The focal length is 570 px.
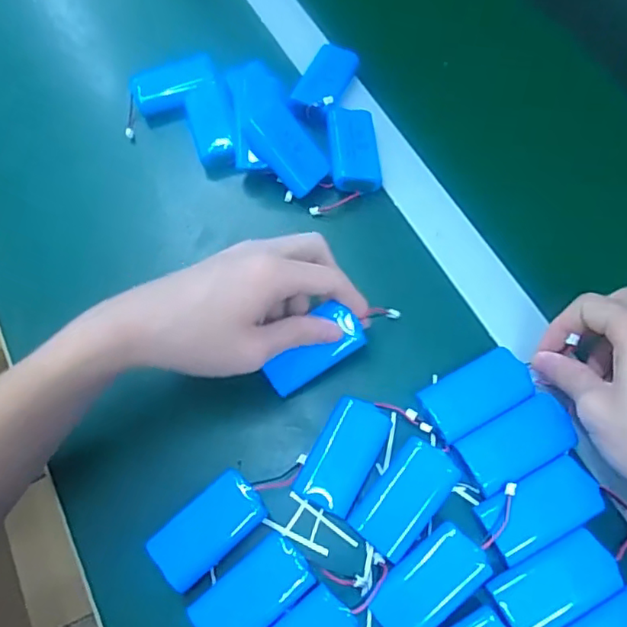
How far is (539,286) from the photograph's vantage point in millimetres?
510

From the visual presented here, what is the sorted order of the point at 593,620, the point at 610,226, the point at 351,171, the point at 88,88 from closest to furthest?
the point at 593,620 → the point at 351,171 → the point at 610,226 → the point at 88,88

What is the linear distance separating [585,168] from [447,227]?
162 millimetres

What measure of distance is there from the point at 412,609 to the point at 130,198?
432 millimetres

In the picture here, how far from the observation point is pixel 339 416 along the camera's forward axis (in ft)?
1.20

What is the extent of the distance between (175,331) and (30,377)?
3.04 inches

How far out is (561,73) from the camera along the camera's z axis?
50.7cm

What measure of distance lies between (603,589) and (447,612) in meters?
0.09

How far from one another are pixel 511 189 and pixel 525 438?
0.846 ft

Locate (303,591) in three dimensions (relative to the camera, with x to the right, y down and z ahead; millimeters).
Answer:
(-5, 158, 325)

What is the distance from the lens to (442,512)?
0.35 meters

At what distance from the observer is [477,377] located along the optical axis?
0.37 m

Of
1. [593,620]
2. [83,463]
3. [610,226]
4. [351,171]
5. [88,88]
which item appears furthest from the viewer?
[88,88]

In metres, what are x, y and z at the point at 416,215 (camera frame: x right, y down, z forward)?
(0.077, -0.073, 0.430)

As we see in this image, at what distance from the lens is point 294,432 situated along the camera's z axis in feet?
1.24

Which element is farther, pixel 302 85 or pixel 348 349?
pixel 302 85

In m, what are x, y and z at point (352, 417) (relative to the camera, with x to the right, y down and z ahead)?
(0.025, 0.066, 0.364)

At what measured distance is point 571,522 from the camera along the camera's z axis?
1.077ft

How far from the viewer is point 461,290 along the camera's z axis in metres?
0.41

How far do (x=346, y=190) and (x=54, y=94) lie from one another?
0.33 m

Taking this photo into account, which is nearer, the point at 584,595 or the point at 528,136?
the point at 584,595

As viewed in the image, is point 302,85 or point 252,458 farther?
point 302,85

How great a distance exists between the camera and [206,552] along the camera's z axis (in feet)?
1.11
